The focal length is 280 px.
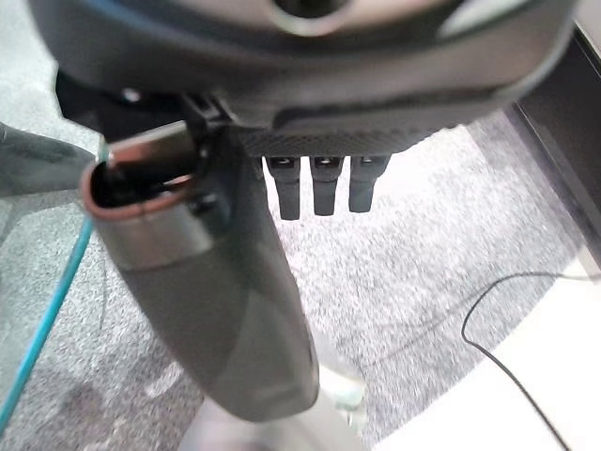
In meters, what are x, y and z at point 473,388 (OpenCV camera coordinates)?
(0.327, 0.286, 0.528)

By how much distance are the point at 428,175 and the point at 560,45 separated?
0.57 metres

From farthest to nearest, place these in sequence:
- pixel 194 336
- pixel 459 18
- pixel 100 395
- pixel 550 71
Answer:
pixel 550 71 → pixel 100 395 → pixel 194 336 → pixel 459 18

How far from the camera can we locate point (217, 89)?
0.05 metres

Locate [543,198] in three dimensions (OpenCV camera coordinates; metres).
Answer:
(0.510, -0.077, 0.588)

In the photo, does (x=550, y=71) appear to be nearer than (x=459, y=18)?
No

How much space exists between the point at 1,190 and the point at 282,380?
0.63 meters

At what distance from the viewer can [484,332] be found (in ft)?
1.77

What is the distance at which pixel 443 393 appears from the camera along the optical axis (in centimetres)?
52.3

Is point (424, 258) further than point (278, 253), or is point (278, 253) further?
point (424, 258)

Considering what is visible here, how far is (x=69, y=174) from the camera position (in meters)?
0.49

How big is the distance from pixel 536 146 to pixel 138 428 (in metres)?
0.94

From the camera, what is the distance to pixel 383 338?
20.67 inches

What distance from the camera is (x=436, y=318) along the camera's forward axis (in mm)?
535

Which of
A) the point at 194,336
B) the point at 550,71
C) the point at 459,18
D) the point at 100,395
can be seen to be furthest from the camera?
the point at 550,71

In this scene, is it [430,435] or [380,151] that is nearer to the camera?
[380,151]

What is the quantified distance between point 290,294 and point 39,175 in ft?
1.96

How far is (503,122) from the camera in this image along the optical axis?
0.61m

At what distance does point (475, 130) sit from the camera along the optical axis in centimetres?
59.8

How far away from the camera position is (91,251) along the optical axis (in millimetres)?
503

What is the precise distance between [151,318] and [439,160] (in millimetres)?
633

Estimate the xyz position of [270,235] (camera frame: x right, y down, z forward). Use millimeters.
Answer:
(-7, 0, 66)

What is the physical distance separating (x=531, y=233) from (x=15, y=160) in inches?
36.32
